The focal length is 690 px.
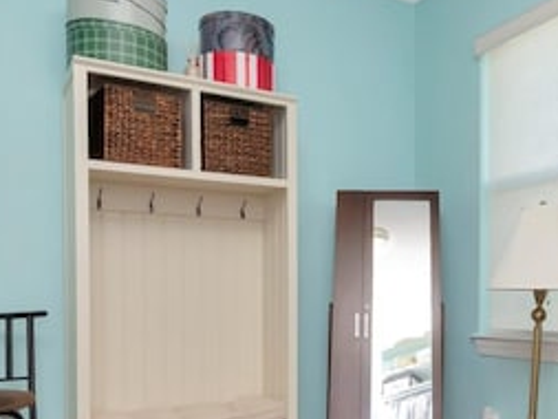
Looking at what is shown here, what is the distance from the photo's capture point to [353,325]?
284cm

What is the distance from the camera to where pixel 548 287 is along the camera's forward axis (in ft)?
6.66

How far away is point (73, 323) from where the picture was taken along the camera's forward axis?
2.49m

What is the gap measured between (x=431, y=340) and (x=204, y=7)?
1.67 meters

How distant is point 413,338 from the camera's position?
280 centimetres

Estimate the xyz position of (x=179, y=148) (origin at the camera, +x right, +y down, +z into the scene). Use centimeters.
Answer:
(-34, -21, 265)

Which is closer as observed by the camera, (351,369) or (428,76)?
(351,369)

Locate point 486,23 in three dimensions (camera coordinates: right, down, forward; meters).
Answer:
(0.91, -0.80, 3.00)

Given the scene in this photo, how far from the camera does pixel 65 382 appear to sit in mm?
2623

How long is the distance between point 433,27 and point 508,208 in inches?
39.8

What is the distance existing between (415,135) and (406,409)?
1.38 m

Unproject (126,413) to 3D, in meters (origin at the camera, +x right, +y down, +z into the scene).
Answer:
(-0.54, 0.75, 2.54)

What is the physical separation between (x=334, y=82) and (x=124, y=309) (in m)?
1.39

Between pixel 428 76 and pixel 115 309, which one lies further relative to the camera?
pixel 428 76

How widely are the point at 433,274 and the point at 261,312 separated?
2.47 feet

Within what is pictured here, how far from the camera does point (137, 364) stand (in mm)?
2740

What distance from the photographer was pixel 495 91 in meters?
2.99

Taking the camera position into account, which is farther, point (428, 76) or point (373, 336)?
point (428, 76)

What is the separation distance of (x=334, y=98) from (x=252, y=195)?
0.66m

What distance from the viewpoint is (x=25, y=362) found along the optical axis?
102 inches

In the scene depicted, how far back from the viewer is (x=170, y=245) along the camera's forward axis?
2.84 metres
